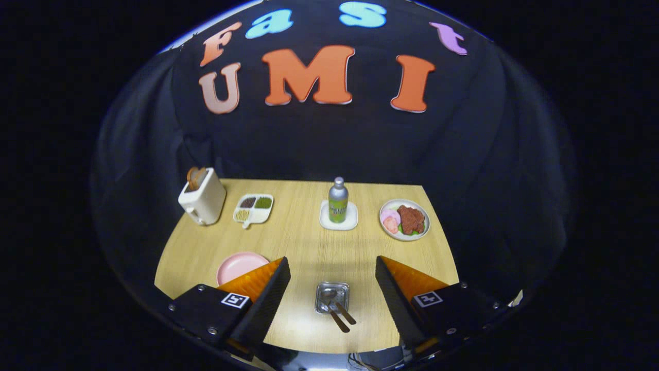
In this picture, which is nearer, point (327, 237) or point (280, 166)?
point (327, 237)

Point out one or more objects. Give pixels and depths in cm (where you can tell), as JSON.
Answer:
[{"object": "light wooden table", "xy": [304, 242], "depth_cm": 52.4}, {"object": "small square wire cutlery holder", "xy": [332, 297]}]

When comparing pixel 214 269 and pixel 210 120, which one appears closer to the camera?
pixel 214 269

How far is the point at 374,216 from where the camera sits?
0.615 m

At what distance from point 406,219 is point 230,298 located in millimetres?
590

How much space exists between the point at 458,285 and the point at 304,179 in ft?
2.823

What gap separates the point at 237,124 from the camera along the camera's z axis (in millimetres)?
664

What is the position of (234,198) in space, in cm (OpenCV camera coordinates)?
(-45.3, 2.9, 67.7)

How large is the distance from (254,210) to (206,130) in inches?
25.02

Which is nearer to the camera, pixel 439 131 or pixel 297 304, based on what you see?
pixel 297 304

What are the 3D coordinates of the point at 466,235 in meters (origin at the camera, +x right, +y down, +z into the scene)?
(0.806, 0.301, 0.757)

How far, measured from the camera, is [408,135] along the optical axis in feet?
2.093

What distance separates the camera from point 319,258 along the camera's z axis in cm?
47.8

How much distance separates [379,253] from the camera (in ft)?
1.595

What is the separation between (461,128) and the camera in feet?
1.779

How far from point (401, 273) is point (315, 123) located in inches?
27.04

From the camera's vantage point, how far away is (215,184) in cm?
58.8

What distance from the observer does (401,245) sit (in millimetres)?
507
